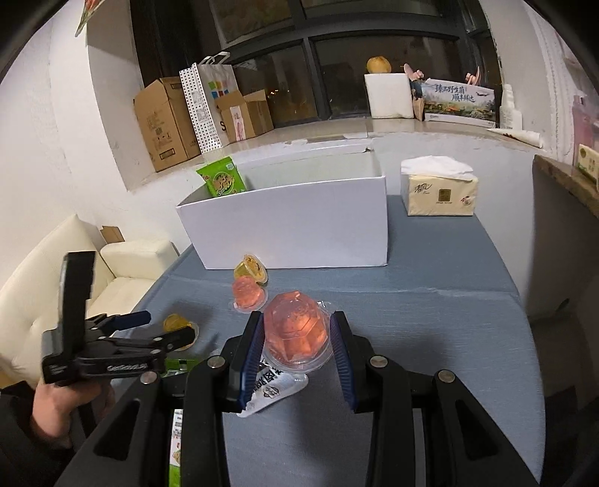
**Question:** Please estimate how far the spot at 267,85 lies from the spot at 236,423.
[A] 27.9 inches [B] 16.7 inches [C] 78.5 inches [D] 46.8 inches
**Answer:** [D] 46.8 inches

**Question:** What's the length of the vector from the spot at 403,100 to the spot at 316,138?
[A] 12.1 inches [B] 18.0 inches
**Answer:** [B] 18.0 inches

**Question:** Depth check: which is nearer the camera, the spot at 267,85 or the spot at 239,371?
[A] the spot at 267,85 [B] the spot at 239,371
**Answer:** [B] the spot at 239,371

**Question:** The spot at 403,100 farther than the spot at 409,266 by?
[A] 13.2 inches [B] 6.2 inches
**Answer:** [A] 13.2 inches

